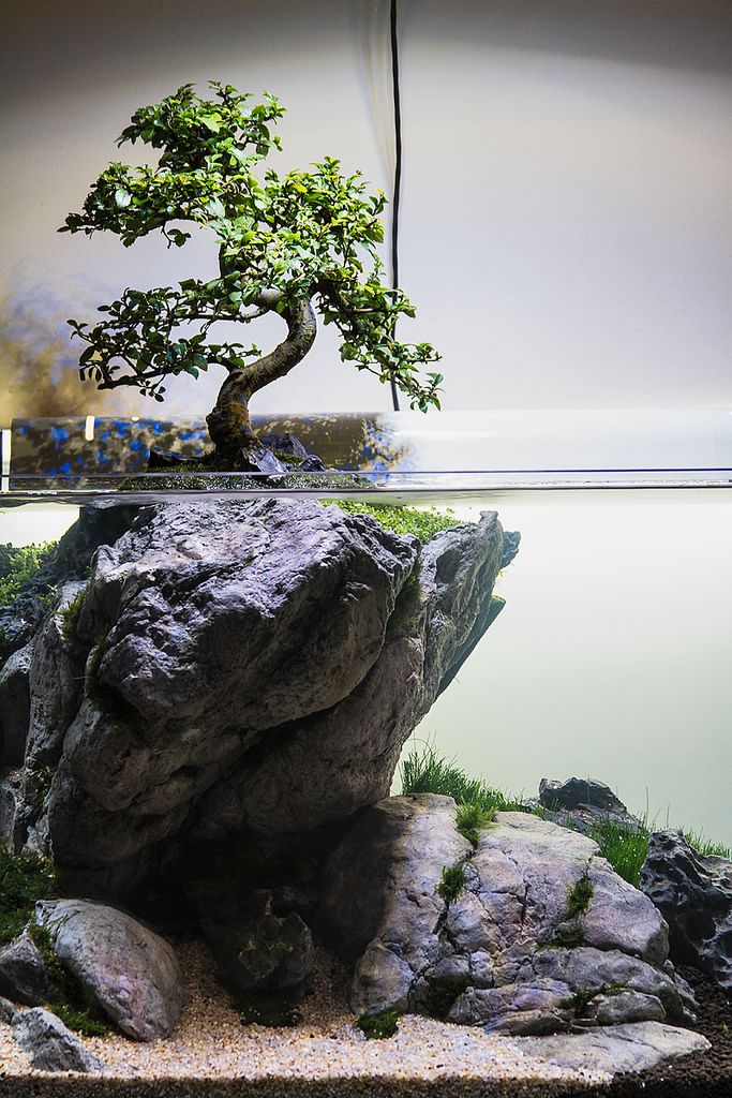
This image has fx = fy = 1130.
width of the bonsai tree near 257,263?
26 cm
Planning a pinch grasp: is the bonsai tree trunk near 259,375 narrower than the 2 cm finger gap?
No
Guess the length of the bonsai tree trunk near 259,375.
15 cm
